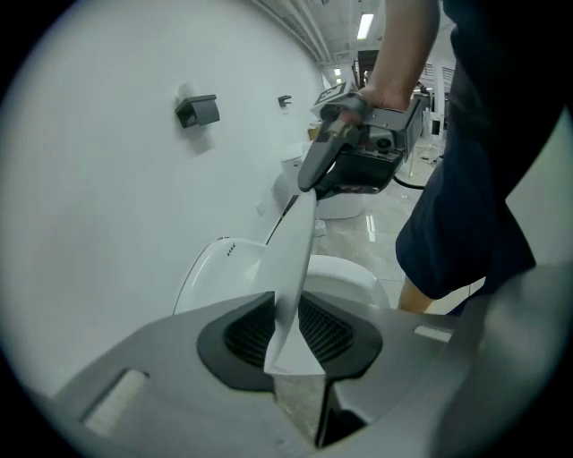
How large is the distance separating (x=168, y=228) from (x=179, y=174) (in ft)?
0.77

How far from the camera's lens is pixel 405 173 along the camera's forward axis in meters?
1.40

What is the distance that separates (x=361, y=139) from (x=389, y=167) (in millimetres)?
51

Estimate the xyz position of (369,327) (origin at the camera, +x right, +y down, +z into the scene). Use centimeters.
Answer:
(4.2, 5.1, 5.2)

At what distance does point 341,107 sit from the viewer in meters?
0.13

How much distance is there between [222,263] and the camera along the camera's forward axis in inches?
15.93

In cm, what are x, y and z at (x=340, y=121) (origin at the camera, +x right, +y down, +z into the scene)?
(6.7, -12.7, 13.1)

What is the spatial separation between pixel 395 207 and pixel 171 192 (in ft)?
5.47

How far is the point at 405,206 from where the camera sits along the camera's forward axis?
1.06 meters

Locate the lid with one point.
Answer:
(295, 267)

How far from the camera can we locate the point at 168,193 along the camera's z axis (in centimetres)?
44.6

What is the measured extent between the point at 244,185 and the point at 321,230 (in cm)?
68.2

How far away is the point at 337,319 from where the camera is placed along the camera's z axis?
0.07 meters

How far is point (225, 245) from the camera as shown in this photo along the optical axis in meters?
0.43

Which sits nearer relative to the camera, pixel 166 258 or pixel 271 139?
pixel 166 258

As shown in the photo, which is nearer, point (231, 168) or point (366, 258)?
point (231, 168)

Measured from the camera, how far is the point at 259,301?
3.53 inches

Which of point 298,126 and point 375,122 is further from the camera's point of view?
point 298,126
